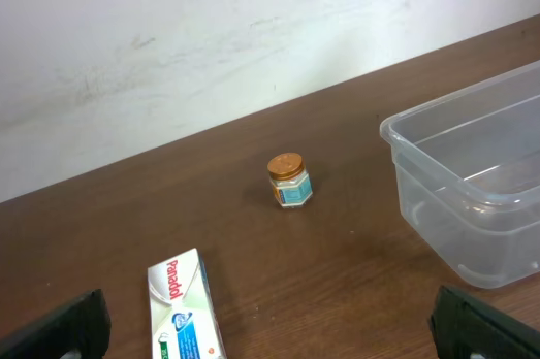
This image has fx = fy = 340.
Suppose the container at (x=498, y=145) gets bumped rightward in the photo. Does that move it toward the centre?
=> no
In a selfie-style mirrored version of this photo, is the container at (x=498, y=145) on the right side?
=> no
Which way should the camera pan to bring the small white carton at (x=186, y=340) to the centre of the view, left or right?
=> left
